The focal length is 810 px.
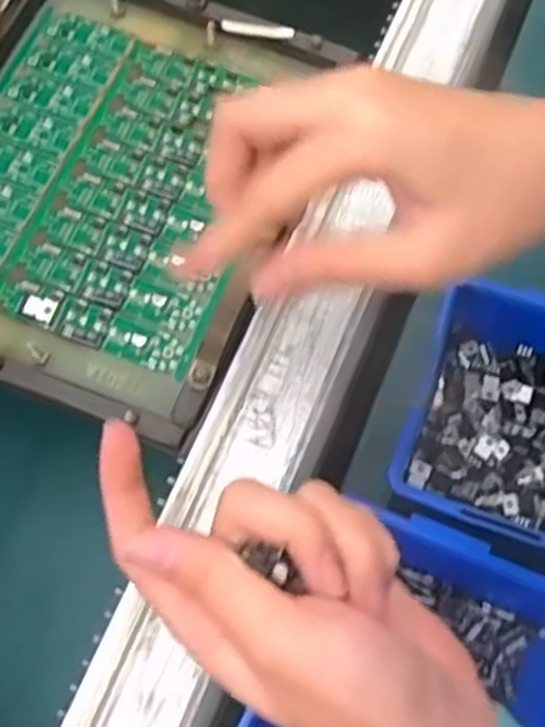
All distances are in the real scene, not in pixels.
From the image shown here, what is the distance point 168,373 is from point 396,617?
0.15 m

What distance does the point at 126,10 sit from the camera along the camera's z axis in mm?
423

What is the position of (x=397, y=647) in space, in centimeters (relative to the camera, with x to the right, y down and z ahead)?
(3.7, 8.3, 24.0)

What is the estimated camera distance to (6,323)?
0.37m

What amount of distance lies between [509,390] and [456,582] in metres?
0.11

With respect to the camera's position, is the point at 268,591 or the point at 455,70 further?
the point at 455,70

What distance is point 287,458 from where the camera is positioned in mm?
335

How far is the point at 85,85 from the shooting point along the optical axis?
408 mm

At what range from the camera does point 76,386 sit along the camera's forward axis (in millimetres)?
349

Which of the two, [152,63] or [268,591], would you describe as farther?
[152,63]

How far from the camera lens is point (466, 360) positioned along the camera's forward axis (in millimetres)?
436

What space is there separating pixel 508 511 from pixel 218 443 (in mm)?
165

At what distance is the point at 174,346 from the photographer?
361 millimetres

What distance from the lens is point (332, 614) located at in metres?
0.24

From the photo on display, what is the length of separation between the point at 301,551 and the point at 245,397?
11.0cm

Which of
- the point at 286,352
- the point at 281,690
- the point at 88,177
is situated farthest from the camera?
the point at 88,177

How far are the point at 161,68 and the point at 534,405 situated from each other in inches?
10.41

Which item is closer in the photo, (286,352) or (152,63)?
(286,352)

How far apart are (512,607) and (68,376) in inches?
9.53

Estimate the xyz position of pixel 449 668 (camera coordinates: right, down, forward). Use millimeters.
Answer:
(55, 93, 251)

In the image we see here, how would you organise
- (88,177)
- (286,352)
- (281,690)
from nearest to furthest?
(281,690) → (286,352) → (88,177)

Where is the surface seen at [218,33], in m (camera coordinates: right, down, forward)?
(-0.027, -0.170, 0.414)

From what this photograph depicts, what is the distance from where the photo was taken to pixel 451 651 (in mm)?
257
